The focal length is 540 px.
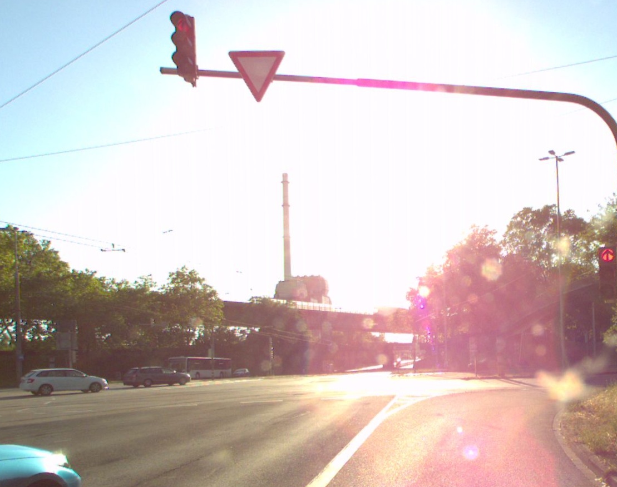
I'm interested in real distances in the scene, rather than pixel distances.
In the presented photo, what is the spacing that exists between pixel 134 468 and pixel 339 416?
669 cm

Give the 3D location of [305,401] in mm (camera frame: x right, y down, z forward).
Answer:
(-103, 5551, 19152)

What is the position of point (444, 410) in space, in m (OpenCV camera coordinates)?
(3.69, 4.49, 14.03)

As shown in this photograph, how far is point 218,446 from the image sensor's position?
992 cm

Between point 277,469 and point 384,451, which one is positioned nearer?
point 277,469

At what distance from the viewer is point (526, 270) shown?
6926cm

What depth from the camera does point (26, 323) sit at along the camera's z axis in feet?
216

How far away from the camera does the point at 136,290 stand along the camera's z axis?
80358 mm

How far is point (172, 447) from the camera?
10.2m

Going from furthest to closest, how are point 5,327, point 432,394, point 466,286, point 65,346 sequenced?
1. point 466,286
2. point 5,327
3. point 65,346
4. point 432,394

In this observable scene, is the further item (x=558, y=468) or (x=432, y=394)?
(x=432, y=394)

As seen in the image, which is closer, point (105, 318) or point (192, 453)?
point (192, 453)

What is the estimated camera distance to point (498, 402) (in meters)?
15.8

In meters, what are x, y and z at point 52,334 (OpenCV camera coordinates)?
(-27.36, 10.56, 66.64)

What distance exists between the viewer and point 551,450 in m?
7.62

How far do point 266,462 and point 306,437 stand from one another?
2533 millimetres

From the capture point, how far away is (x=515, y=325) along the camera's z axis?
68.4 m

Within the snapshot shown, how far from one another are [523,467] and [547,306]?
51478 millimetres

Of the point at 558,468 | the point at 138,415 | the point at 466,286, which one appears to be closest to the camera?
the point at 558,468

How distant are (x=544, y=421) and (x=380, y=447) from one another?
4.83m

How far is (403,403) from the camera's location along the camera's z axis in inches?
656

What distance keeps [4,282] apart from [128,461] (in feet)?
209

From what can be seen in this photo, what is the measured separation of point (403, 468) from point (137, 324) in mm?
75570
